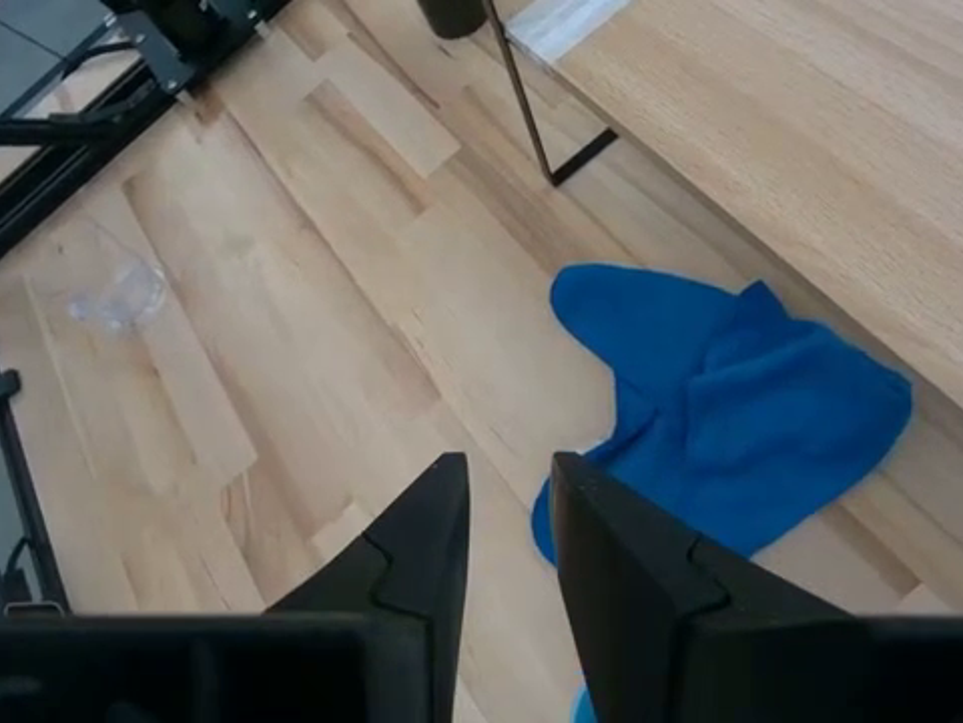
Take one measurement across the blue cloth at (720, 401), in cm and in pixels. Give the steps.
Physical span ~ 20.9 cm
Opposite edges: (552, 289), (849, 487)
Span in the image = sqrt((849 - 552)**2 + (487 - 289)**2) = 357 px
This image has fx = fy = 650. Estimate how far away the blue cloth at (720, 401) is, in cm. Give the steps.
Depth = focal length * physical span / span in the image = 650 * 20.9 / 357 = 38.1 cm
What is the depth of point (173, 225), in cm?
62.0
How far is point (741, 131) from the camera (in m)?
0.283
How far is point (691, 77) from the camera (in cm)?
30.1
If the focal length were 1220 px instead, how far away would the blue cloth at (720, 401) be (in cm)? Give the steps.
Depth = focal length * physical span / span in the image = 1220 * 20.9 / 357 = 71.4 cm
